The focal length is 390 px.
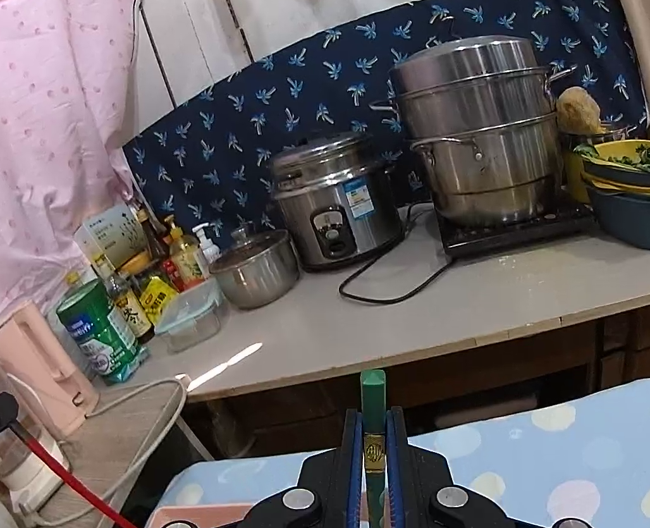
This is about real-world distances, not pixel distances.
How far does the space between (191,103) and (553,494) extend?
1150mm

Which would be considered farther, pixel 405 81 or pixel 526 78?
pixel 405 81

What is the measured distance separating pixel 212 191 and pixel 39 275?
0.557 metres

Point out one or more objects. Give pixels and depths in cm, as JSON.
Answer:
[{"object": "green chopstick", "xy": [374, 399], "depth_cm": 10.5}, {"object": "red chopstick", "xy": [76, 487], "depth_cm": 18.5}]

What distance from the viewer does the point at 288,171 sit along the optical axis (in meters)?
0.768

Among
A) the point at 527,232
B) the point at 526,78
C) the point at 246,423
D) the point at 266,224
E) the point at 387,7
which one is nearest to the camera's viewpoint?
the point at 526,78

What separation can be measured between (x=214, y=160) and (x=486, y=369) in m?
0.895

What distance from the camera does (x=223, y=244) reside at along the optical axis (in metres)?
1.223

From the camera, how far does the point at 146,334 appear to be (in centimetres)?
90.8

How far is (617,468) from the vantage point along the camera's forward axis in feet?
0.780

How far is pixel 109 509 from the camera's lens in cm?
19.7

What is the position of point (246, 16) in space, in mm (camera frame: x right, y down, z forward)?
(-250, -736, 977)

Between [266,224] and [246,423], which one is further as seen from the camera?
[266,224]

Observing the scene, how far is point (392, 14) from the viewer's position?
815mm

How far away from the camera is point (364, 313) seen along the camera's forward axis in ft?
2.035

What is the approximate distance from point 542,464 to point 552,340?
32.9 cm

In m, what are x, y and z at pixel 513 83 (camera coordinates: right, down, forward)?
(0.282, -0.298, 0.523)

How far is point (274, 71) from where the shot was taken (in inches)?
36.49
